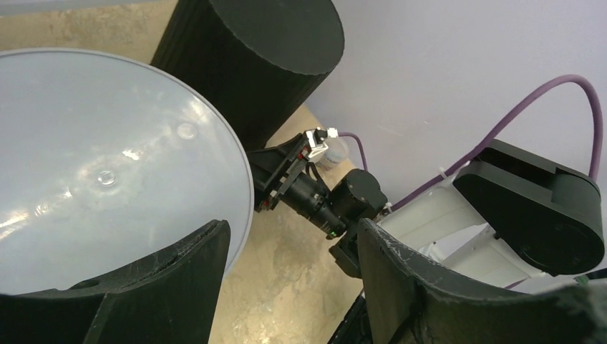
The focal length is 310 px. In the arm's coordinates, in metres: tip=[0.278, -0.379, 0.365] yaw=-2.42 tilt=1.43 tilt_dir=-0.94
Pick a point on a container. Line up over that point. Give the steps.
Container: pixel (125, 170)
Spot straight below the gripper: (235, 265)
Gap right in the picture ≈ -0.080 m
Gap up in the picture ≈ 0.048 m
Picture right, in the arm's axes = (cos(yaw), sin(yaw)) = (cos(-2.42), sin(-2.42)) = (-0.751, -0.661)
Picture up, in the arm's axes = (-sin(yaw), cos(yaw)) = (0.661, -0.751)
Move = gap right · picture right + gap up · picture up = -0.080 · (-0.751, -0.661) + 0.048 · (0.661, -0.751) = (0.092, 0.017) m
Target = tip + move = (0.278, -0.379) + (0.092, 0.017) = (0.370, -0.362) m
Distance to move = √(0.092² + 0.017²) = 0.094 m
Lined up to begin with (within 0.02 m)? 0.094 ≥ 0.02, so no
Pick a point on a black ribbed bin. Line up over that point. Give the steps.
Black ribbed bin: pixel (253, 51)
Spot straight below the gripper: (235, 265)
Gap right in the picture ≈ -0.013 m, ignoring height (the point only appears right of the landing spot because of the viewpoint)
Gap up in the picture ≈ 0.198 m
Picture right, in the arm's axes = (cos(yaw), sin(yaw)) = (cos(-2.42), sin(-2.42)) = (-0.751, -0.661)
Picture up, in the arm's axes = (-sin(yaw), cos(yaw)) = (0.661, -0.751)
Move = gap right · picture right + gap up · picture up = -0.013 · (-0.751, -0.661) + 0.198 · (0.661, -0.751) = (0.141, -0.140) m
Target = tip + move = (0.278, -0.379) + (0.141, -0.140) = (0.419, -0.519) m
Distance to move = √(0.141² + (-0.140)²) = 0.199 m
Lined up to begin with (within 0.02 m)? 0.199 ≥ 0.02, so no
